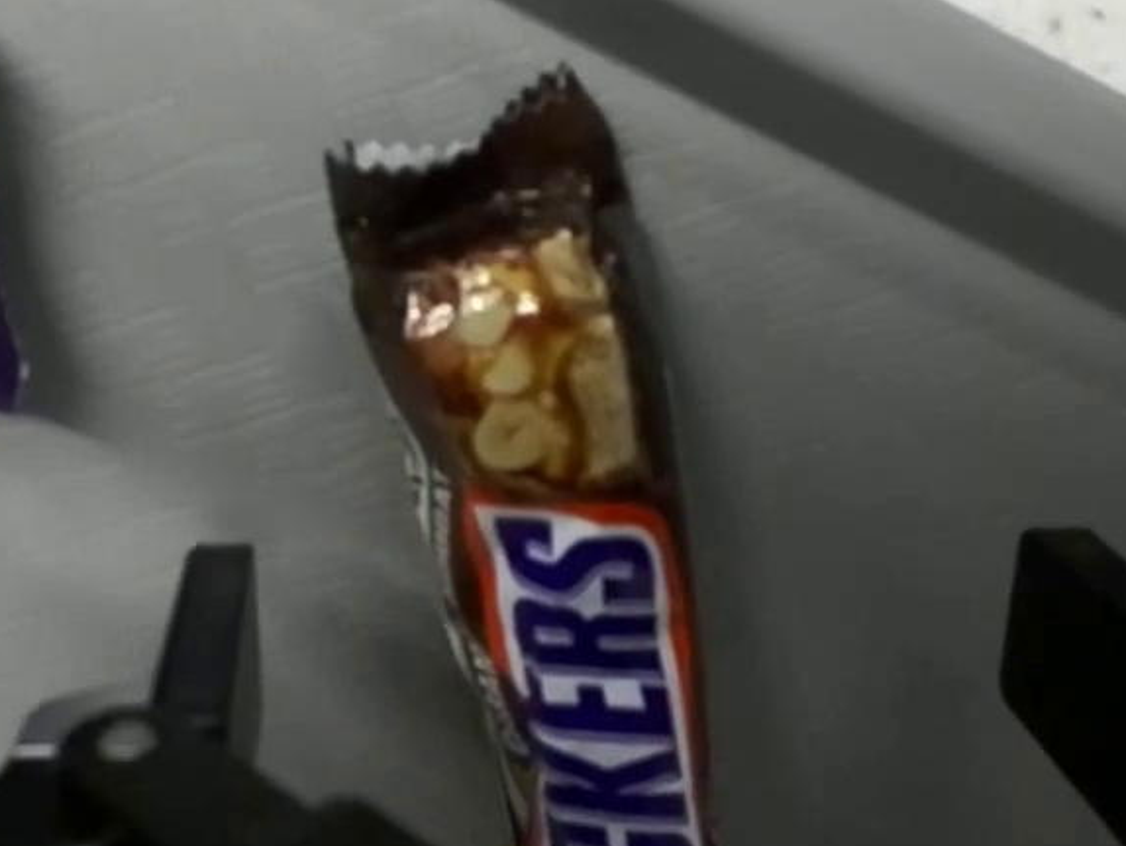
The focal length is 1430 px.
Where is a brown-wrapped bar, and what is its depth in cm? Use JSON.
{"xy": [479, 228], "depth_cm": 15.1}
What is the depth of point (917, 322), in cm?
17.3
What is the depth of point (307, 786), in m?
0.200
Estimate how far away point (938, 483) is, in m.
0.180
